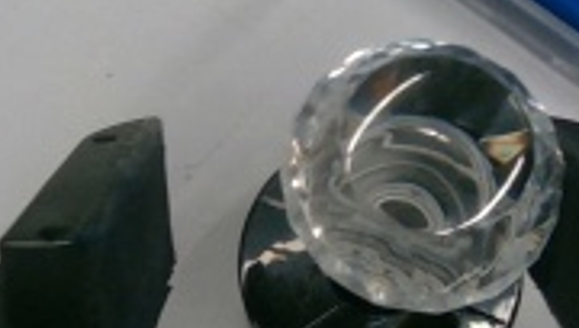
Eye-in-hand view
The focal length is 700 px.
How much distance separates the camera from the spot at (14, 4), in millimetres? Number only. 176
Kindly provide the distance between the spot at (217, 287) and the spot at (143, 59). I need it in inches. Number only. 2.3
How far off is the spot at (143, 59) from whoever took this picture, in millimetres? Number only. 170
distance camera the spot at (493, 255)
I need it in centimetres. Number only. 9.0
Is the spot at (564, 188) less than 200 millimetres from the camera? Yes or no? Yes
